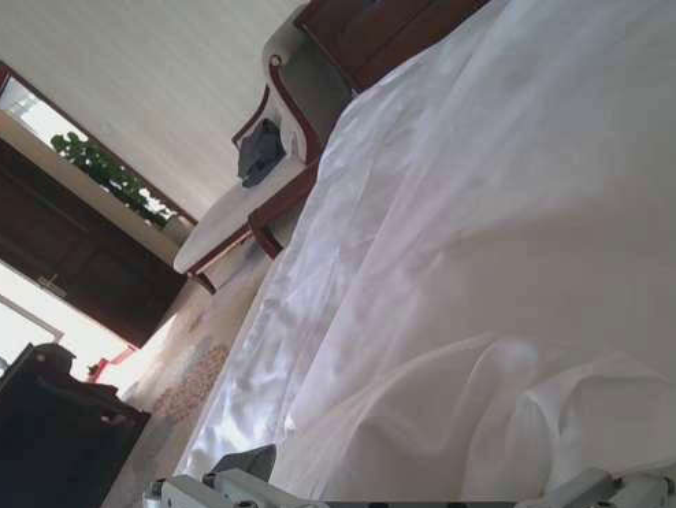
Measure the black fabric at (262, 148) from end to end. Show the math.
Physical span ≈ 39.8 cm
Edges: (238, 175), (278, 131)
Span in pixels = √((278 − 238)² + (175 − 131)²) = 59 px
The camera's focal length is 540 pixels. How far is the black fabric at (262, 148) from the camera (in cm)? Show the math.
Distance from the camera = focal length × physical span / span in pixels = 540 × 39.8 / 59 = 364.3 cm
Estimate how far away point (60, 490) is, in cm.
295.3
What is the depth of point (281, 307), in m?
1.00
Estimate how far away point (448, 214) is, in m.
0.45
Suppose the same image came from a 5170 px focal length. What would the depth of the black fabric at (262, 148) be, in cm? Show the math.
Distance from the camera = focal length × physical span / span in pixels = 5170 × 39.8 / 59 = 3487.6 cm
